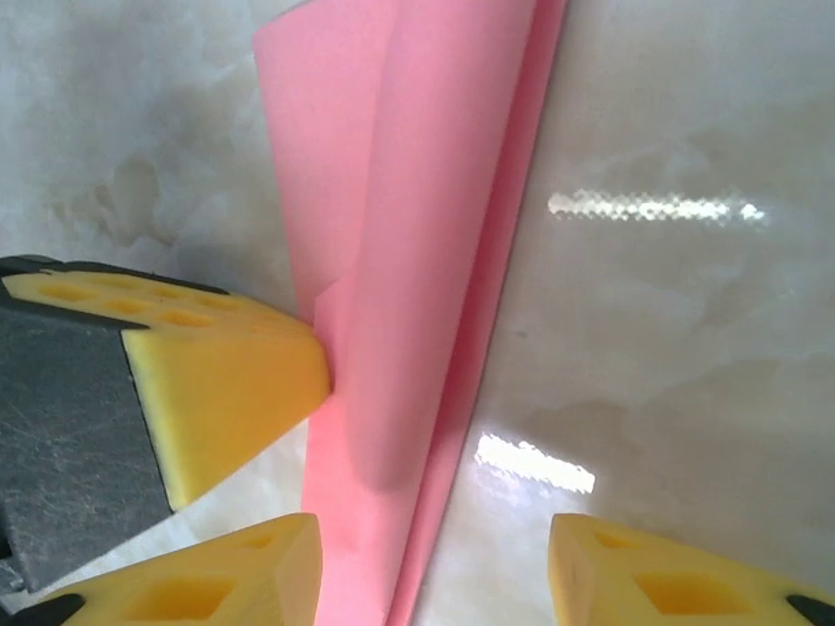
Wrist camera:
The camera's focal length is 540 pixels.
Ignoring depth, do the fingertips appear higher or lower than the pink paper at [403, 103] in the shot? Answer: The fingertips are lower in the shot.
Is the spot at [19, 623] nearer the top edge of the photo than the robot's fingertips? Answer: No.
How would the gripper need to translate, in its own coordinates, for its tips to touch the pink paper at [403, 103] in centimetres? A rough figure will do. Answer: Move 1 cm to the left, 7 cm up and 4 cm forward.
